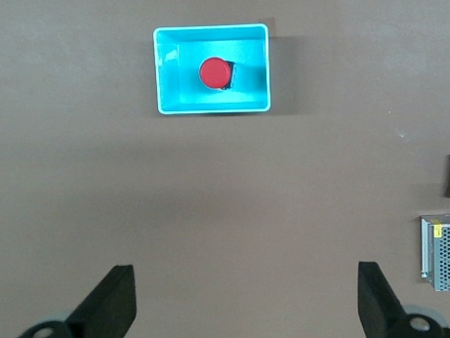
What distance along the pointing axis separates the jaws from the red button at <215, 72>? 31.5 centimeters forward.
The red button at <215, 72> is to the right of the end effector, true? no
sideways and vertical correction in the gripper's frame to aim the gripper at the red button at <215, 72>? 6.1 centimeters left, then 10.5 centimeters up.
